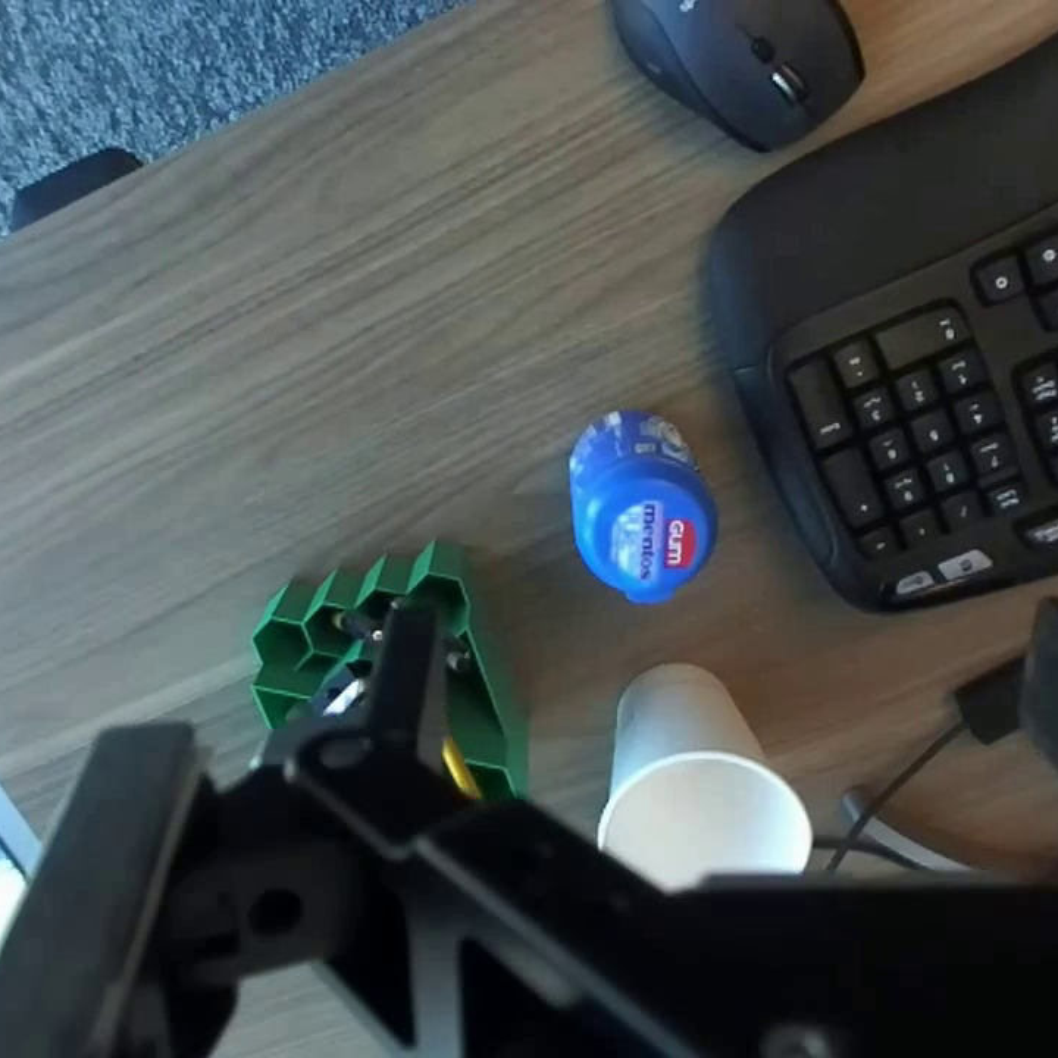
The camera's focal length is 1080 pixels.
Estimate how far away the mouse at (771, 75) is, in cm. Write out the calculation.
Actual size ≈ 8.7 cm
Edges: (645, 75), (863, 75)
Size in the image = 863 − 645 = 218 px
Depth = focal length × actual size ÷ size in the image = 1080 × 8.7 ÷ 218 = 43.1 cm
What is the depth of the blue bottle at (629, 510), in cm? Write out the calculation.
Actual size ≈ 5.3 cm
Edges: (576, 535), (700, 477)
Size in the image = √((700 − 576)² + (535 − 477)²) = 137 px
Depth = focal length × actual size ÷ size in the image = 1080 × 5.3 ÷ 137 = 41.8 cm
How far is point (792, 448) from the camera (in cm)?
47.3
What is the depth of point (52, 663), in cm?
55.1
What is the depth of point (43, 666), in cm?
55.2
